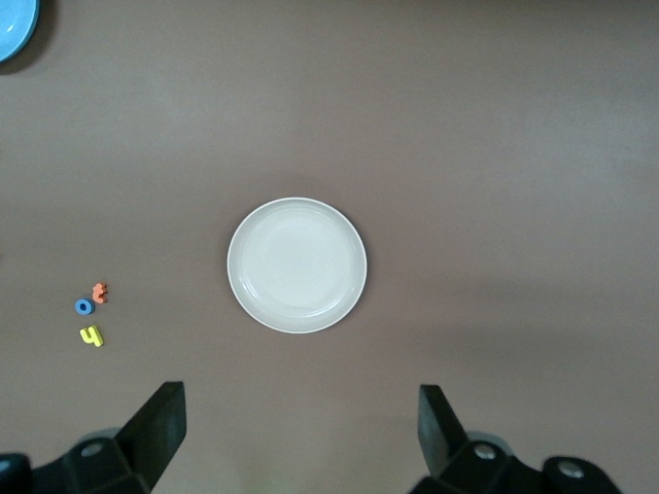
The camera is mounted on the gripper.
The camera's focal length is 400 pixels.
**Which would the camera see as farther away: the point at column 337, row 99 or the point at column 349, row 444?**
The point at column 349, row 444 lies farther out.

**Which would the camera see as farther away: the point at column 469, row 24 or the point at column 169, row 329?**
The point at column 169, row 329 lies farther out.

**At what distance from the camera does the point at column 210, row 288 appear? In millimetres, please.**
It's 605 mm away.

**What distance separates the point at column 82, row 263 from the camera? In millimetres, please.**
Around 606 mm.

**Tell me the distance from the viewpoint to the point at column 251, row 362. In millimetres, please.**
Maybe 624 mm.

